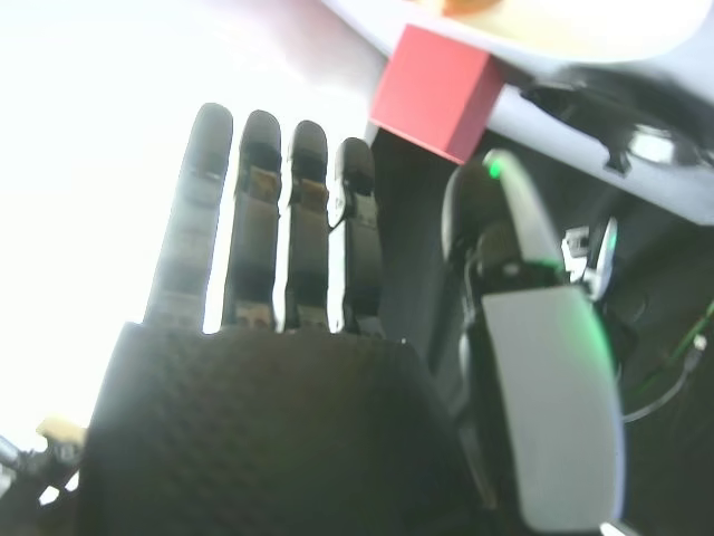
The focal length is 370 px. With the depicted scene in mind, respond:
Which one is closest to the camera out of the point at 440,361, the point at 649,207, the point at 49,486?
the point at 49,486

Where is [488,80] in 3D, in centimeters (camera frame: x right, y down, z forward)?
(13.6, -24.3, 41.8)

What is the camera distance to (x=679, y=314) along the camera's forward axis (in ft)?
3.03

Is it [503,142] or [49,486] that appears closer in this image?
[49,486]

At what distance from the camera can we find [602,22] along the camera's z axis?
0.17 m

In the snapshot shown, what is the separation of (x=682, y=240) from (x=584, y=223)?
221 millimetres

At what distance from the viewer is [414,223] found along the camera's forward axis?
1.18 metres

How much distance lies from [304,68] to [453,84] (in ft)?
0.89

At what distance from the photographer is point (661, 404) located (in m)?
0.97

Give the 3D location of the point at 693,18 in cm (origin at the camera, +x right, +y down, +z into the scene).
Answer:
(11.2, -9.5, 12.2)

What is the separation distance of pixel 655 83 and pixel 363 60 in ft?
1.58

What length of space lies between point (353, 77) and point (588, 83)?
0.41 m

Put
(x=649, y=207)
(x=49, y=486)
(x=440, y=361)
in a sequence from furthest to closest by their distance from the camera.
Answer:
(x=440, y=361) > (x=649, y=207) > (x=49, y=486)

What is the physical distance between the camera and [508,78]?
0.44 m

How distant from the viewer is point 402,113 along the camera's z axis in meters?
0.44

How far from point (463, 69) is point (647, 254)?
0.82 m

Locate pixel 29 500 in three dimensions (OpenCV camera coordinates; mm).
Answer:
(-303, 184, 318)

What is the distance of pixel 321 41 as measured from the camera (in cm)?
55.8

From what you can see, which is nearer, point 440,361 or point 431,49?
point 431,49

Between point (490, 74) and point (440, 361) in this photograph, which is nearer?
point (490, 74)

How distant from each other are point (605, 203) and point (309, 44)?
2.673ft

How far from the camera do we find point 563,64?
0.32 metres

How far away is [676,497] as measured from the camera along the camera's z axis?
3.136 ft
